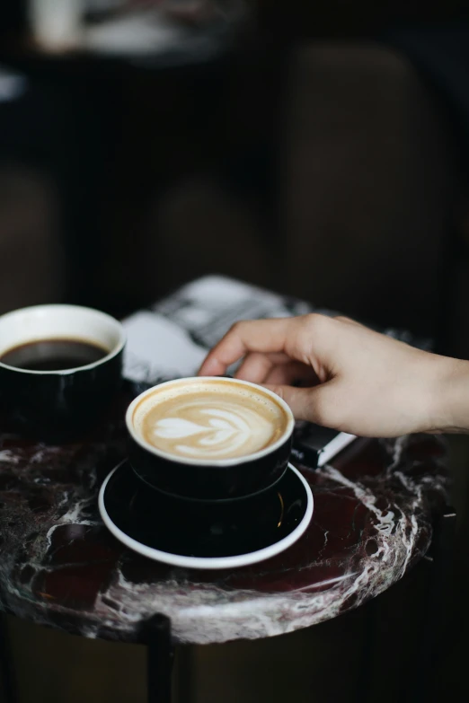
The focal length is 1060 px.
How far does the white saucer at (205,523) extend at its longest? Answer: around 0.134m
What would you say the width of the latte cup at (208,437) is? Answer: around 0.108m
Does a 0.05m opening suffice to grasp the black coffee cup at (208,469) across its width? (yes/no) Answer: no
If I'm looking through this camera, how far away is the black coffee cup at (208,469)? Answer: around 0.658m
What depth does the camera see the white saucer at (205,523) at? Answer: around 0.692m
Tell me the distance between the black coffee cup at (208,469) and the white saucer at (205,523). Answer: around 0.052m
